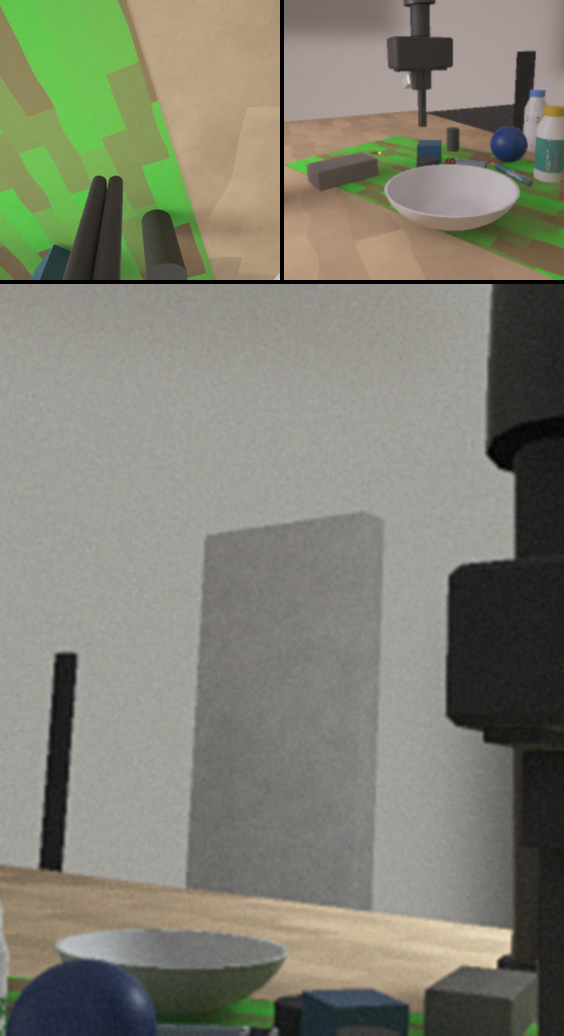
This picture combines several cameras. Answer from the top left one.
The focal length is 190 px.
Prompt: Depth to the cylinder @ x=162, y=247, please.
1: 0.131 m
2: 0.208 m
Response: 1: 0.131 m

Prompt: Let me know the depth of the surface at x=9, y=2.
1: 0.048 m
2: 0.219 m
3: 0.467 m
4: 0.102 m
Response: 4: 0.102 m

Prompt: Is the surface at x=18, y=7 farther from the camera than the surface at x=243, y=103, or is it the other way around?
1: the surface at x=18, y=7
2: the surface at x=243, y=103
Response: 2: the surface at x=243, y=103

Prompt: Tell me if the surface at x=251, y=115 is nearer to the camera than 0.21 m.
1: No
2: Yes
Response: 2: Yes

